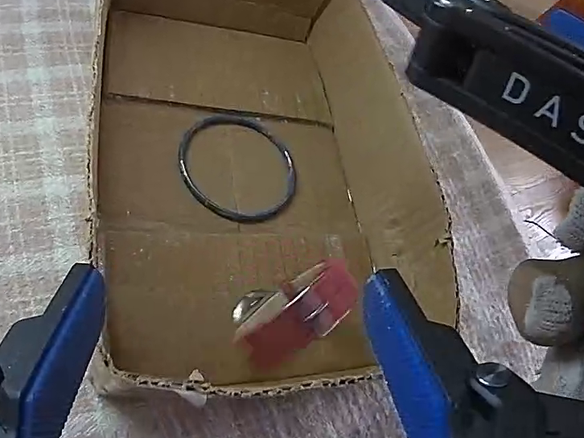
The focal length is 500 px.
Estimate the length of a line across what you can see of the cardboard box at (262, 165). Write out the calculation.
Actual span: about 18.5 cm
Edges: (92, 165), (430, 166)
Span in pixels = sqrt((430 - 92)^2 + (166 - 165)^2) = 338 px
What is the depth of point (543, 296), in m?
0.13
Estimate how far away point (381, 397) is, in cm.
23.8
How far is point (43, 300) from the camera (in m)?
0.21
